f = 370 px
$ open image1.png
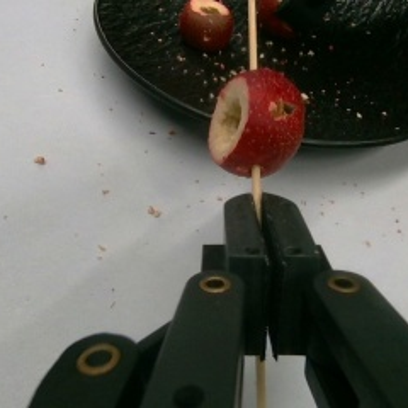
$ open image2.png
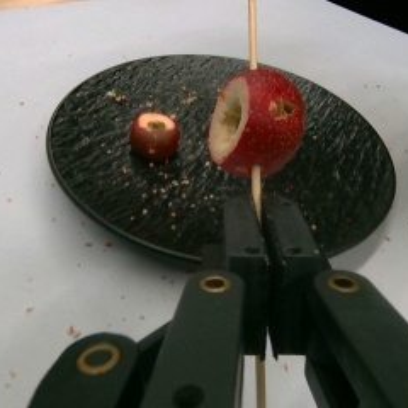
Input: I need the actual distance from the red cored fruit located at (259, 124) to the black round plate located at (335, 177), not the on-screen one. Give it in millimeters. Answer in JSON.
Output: {"answer_mm": 155}
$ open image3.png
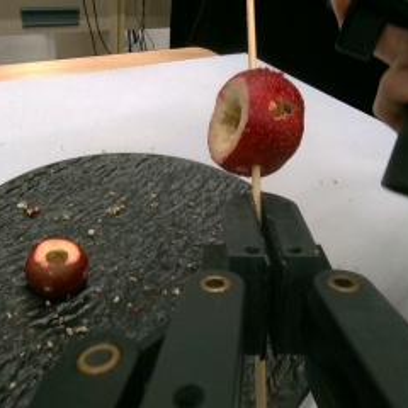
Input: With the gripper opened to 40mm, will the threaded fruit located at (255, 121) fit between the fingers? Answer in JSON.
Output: {"answer": true}
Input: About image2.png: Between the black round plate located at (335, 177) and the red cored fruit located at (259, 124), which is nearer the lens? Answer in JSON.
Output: {"answer": "red cored fruit"}
